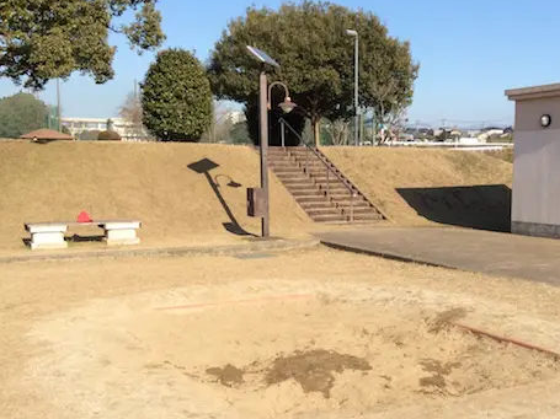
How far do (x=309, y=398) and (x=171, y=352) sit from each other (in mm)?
1810

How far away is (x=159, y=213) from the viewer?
1657 cm

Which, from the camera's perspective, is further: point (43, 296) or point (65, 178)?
point (65, 178)

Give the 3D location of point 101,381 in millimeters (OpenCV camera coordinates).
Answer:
(-1479, 1432, 5024)

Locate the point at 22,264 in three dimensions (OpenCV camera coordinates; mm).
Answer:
(-4787, 1040, 11451)

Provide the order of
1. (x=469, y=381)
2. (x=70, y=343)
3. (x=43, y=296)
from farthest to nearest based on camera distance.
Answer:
(x=43, y=296)
(x=70, y=343)
(x=469, y=381)

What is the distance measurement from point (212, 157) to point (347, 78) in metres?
16.1

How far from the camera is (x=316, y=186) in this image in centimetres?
2014

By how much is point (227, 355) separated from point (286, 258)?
608 centimetres

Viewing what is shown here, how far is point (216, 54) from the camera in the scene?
1396 inches

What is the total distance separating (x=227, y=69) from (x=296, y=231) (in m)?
20.7

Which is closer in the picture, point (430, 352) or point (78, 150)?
point (430, 352)

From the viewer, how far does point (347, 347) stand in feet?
20.2

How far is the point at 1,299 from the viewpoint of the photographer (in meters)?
8.36

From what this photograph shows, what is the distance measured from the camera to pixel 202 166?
19.6 m

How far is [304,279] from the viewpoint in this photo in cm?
962

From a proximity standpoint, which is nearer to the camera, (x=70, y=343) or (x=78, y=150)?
(x=70, y=343)

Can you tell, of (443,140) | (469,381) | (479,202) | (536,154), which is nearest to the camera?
(469,381)

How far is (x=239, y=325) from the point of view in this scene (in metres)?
7.04

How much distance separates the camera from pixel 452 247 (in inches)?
498

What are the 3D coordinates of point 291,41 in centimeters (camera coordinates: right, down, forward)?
(63, -919, 3306)

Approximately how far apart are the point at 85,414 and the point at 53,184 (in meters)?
13.9

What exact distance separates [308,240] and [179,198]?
510 cm
